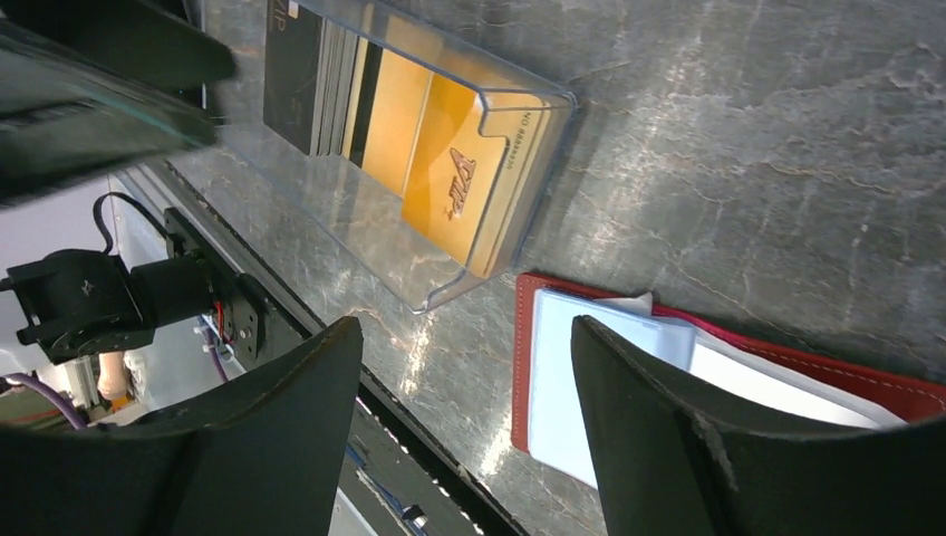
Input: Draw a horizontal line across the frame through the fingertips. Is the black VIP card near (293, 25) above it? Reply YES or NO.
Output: YES.
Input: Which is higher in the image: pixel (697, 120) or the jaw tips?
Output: Pixel (697, 120).
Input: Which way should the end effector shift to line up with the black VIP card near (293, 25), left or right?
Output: left
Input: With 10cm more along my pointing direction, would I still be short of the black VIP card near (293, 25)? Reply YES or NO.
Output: YES.
